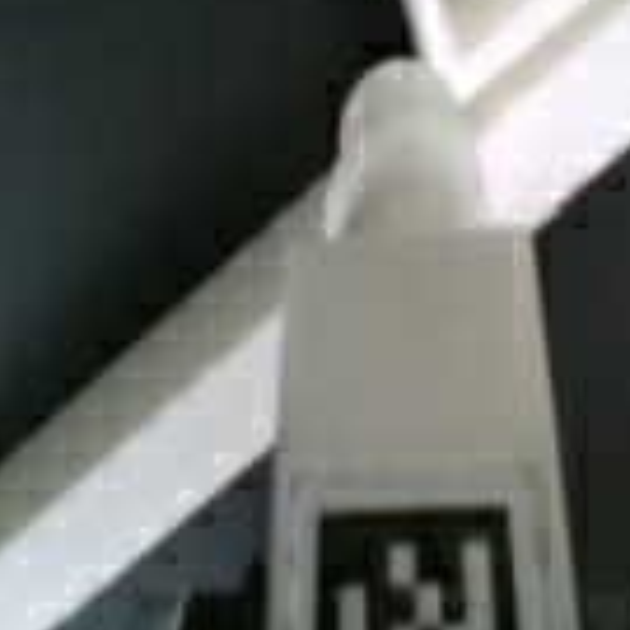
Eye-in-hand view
I'd like the distance from the camera to point (142, 179). In centimetres, please. Answer: 21.1 cm
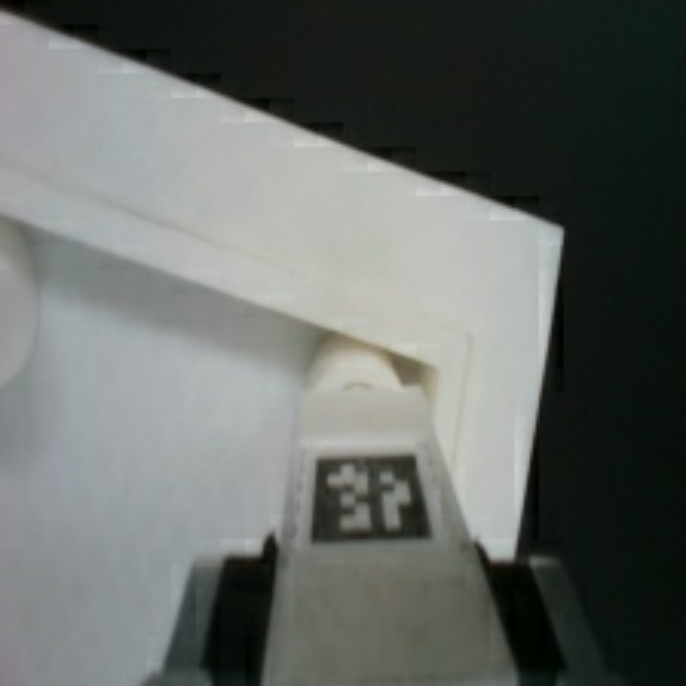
I'd like the distance from the camera to point (531, 157). In centimetres, please. Answer: 15.2 cm
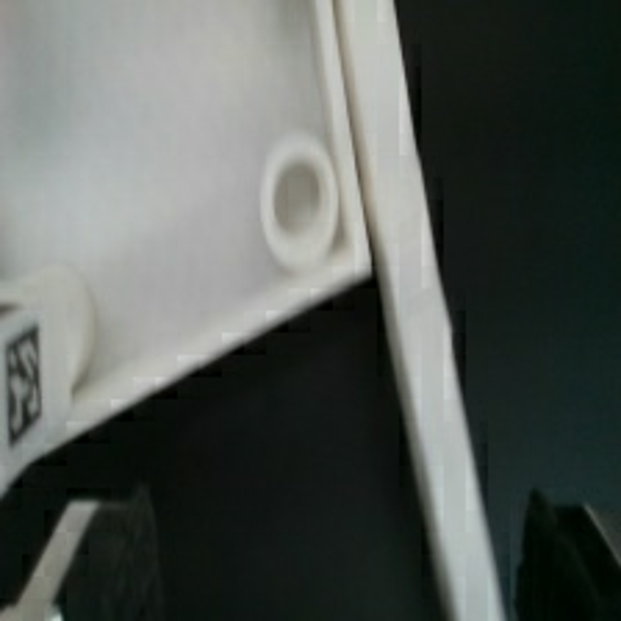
I'd like the distance from the camera to point (431, 101). In centimetres, please. Answer: 21.3 cm
